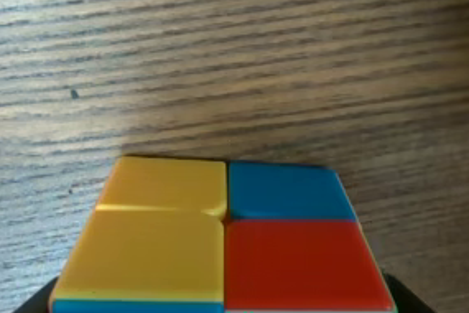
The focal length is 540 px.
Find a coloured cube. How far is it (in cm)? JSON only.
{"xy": [280, 191], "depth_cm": 11.0}
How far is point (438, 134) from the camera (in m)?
0.120
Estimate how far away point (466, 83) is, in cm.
11.6
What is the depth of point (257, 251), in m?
0.089
